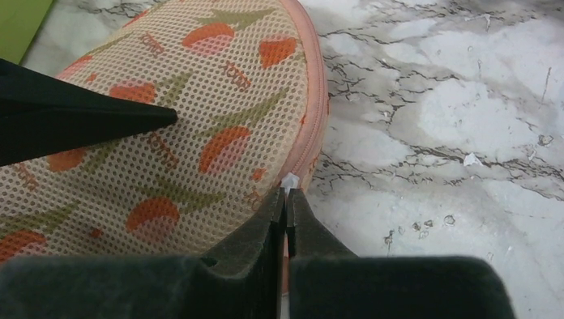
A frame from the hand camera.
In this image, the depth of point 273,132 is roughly 0.160 m.
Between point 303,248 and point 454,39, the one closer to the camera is point 303,248.
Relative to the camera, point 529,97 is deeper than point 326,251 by 0.116 m.
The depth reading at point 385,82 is 0.215 m.
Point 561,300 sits 0.179 m from the camera.
